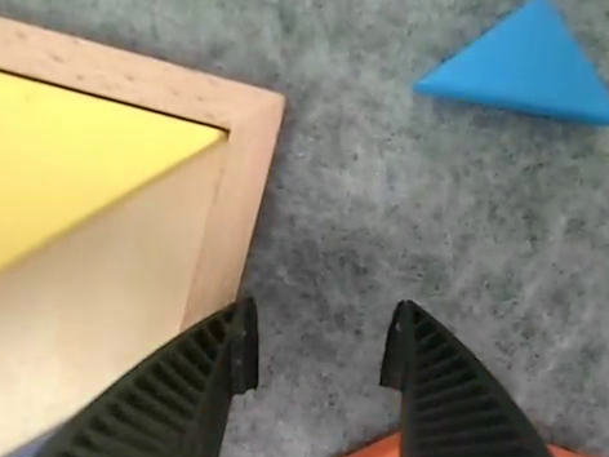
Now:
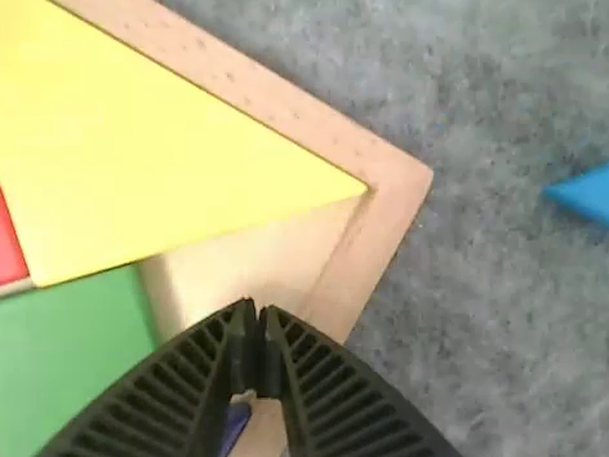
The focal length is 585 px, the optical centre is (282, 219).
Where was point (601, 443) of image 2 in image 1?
[551, 323]
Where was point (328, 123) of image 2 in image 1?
[167, 76]
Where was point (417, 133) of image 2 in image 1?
[271, 65]
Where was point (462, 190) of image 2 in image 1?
[333, 108]
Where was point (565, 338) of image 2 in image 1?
[479, 227]
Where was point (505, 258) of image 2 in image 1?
[394, 164]
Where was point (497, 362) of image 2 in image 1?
[415, 267]
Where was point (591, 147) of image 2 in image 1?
[454, 32]
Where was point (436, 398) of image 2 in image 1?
[363, 317]
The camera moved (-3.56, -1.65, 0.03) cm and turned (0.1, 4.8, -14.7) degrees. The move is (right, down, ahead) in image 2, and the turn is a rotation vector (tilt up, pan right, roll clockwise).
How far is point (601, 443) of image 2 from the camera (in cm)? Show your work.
Same point in image 1: (551, 323)
Lens distortion: small
With the camera's turn undone = (551, 323) rotated by (-0.1, -4.8, 14.7) degrees = (461, 377)
Disparity in x = 461 - 601 = -140 px
Pixels from centre = 461 - 282 = 179 px
Depth = (focal length * move right - pixels from centre * move ahead) / disparity = (585 * (-3.56) - 179 * 0.03) / (-140) = (-2082.6 - 5.37) / (-140) = -2087.97 / (-140) = 14.9 cm
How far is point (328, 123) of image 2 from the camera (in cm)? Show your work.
Same point in image 1: (167, 76)
Lens distortion: small
With the camera's turn undone = (167, 76) rotated by (-0.1, -4.8, 14.7) degrees = (157, 43)
Disparity in x = 157 - 328 = -171 px
Pixels from centre = 157 - 282 = -125 px
Depth = (focal length * move right - pixels from centre * move ahead) / disparity = (585 * (-3.56) - (-125) * 0.03) / (-171) = (-2082.6 - (-3.75)) / (-171) = -2078.85 / (-171) = 12.2 cm
